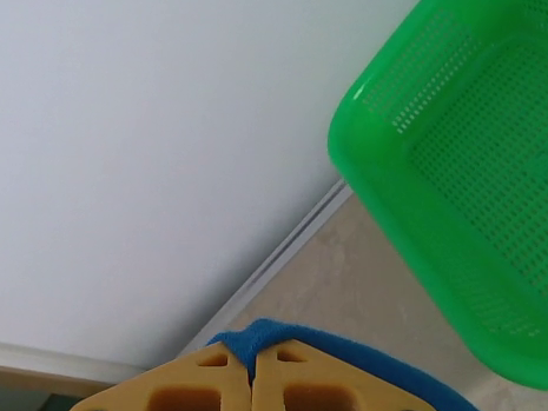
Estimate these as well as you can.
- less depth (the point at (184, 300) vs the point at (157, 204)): The point at (157, 204).
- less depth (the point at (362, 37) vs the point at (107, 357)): The point at (362, 37).
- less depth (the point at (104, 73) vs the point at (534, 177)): The point at (534, 177).
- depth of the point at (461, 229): 48 cm.
